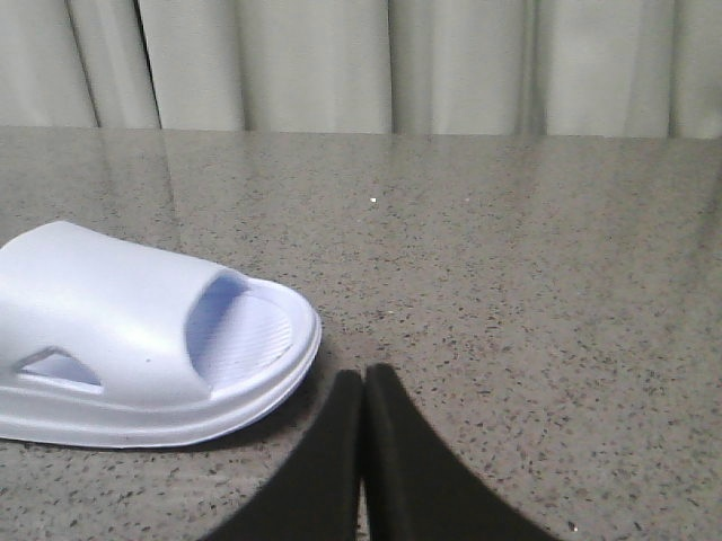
What depth does the camera see the surface at 140,383 at? Roughly is fine. 193 millimeters.
Determine the distance from the surface at 18,503 to the surface at 671,258. Roughly is fine. 352 millimeters.
Estimate the camera's range to the surface at 18,503. Roughly is fine. 185 millimeters.
In this picture, how far from the camera is the surface at 319,238? Roughly is fine. 373 millimeters.
How far is the surface at 671,258 from me, looking through this camera? Roughly is fine. 343 millimeters.
Depth estimate for the surface at 589,73, please. Roughly is fine. 587 millimeters.
From this vantage point, how far off is the surface at 333,493? Roughly is fine. 71 millimeters.
